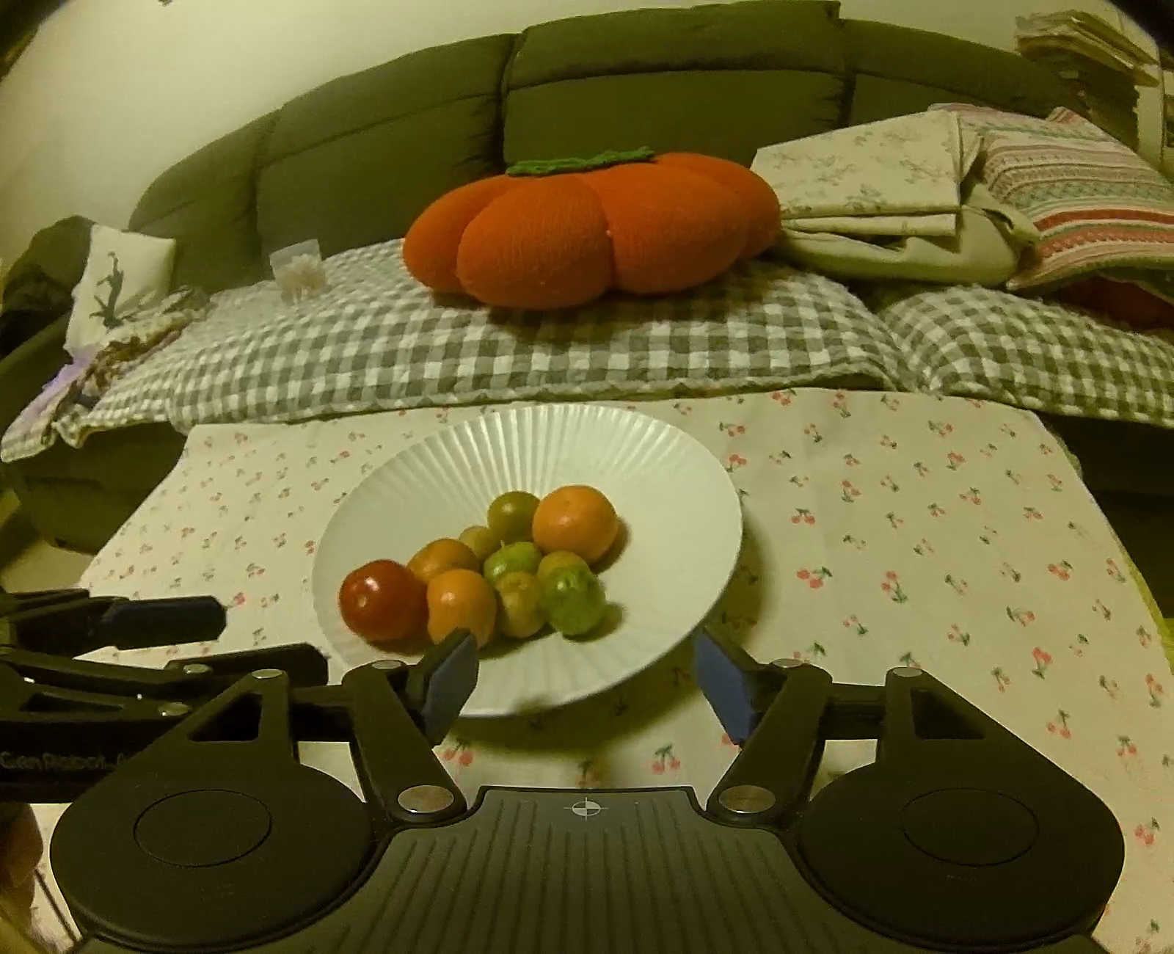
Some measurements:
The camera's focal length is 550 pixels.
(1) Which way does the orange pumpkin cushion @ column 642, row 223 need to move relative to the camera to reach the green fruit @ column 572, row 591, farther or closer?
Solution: closer
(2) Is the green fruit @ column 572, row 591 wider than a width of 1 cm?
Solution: yep
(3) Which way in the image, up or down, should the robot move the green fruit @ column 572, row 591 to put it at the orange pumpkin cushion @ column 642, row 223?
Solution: up
